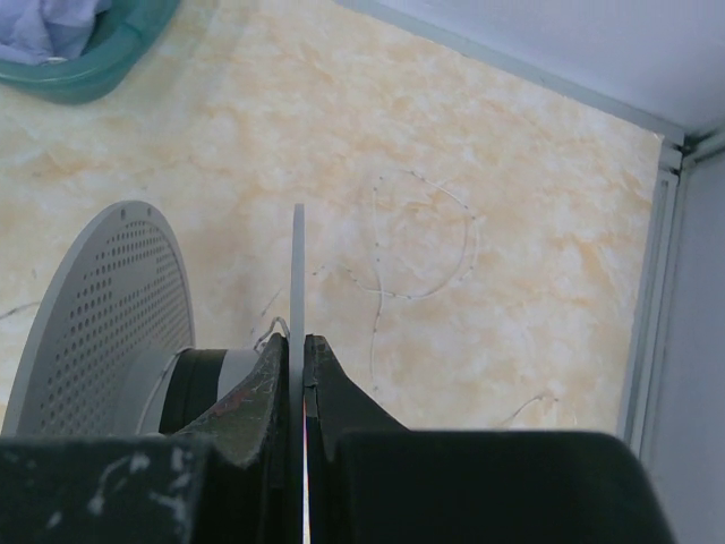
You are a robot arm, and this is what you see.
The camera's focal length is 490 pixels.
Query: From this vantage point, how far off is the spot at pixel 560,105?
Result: Approx. 0.525 metres
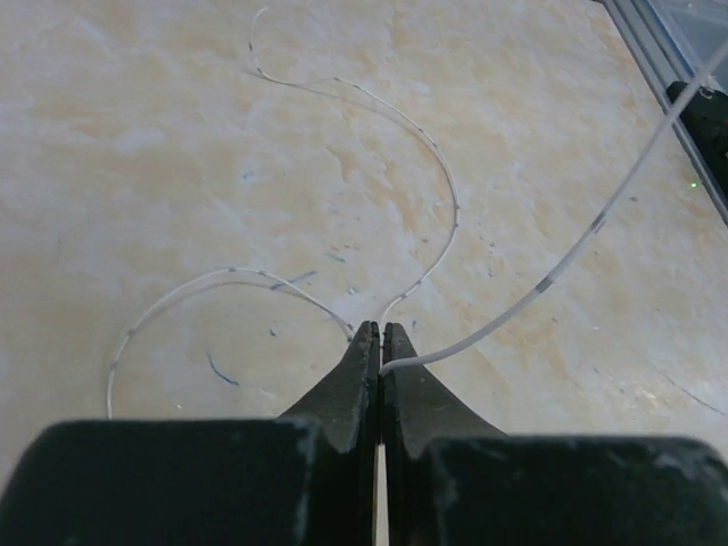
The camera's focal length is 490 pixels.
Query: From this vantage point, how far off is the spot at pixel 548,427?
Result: Approx. 0.233 metres
